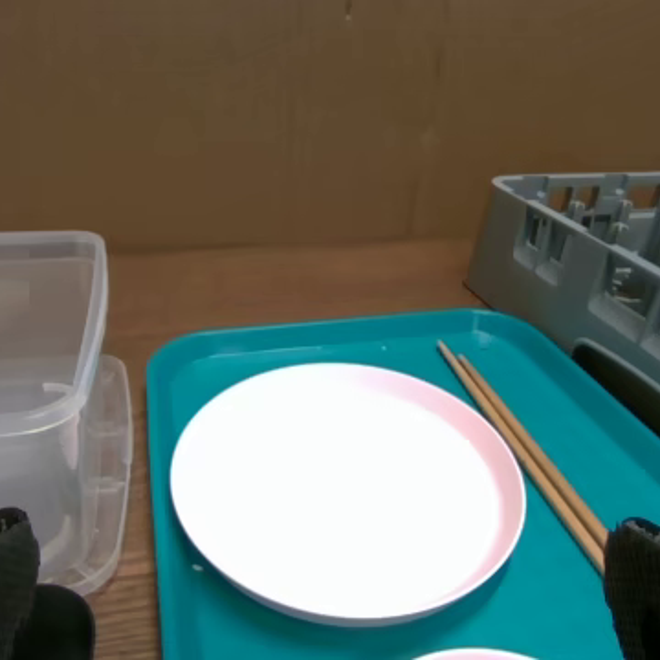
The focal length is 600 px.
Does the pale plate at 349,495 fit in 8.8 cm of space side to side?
No.
